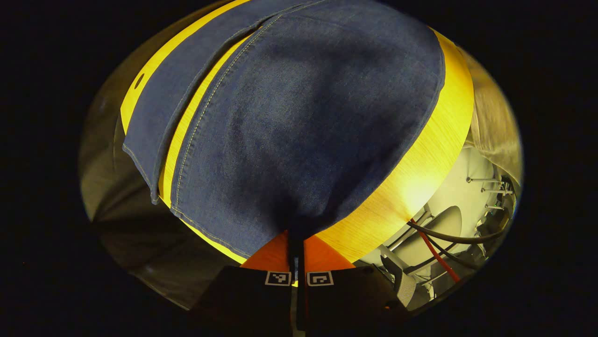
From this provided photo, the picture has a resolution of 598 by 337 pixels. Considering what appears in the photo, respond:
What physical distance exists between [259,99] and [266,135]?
0.04 metres

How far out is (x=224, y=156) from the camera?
0.13 m

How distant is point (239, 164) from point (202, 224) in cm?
11.0

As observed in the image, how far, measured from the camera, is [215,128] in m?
0.13

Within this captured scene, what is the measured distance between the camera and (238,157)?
128 millimetres

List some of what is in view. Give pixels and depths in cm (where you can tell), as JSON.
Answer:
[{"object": "hemmed cuffs", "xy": [140, 164]}, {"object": "yellow wooden table", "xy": [420, 178], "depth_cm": 11.7}]

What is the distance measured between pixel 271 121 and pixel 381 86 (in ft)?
0.35

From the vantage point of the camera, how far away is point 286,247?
4.02 inches

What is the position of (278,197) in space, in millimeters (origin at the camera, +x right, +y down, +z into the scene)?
(-18, 26, 133)

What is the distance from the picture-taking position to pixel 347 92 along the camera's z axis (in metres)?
0.10

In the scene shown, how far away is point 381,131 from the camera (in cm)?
11.0

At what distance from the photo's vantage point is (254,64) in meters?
0.11

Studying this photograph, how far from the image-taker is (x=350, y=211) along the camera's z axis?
0.13m

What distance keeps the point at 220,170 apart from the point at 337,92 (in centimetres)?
13.5

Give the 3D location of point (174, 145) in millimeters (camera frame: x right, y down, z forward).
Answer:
(-164, -40, 145)
